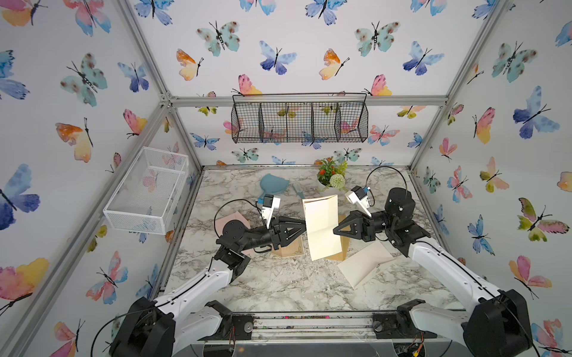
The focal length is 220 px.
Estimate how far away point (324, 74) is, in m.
0.902
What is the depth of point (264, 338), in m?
0.745
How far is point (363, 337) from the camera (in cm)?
73.9
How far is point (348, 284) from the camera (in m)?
0.848
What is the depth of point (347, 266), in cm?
89.0
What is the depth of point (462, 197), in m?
0.904
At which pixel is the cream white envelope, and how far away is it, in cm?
(355, 268), 88.2 cm
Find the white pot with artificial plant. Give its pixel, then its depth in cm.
(331, 173), 99.8 cm
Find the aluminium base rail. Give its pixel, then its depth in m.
(277, 327), 0.767 m
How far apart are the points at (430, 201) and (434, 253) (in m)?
0.712
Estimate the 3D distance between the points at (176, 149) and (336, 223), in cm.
85.9
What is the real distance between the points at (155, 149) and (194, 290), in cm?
50.6
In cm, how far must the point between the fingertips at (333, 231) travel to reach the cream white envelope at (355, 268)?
33.3
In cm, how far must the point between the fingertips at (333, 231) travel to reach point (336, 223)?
2.7
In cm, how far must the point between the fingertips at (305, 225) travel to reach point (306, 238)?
4.1
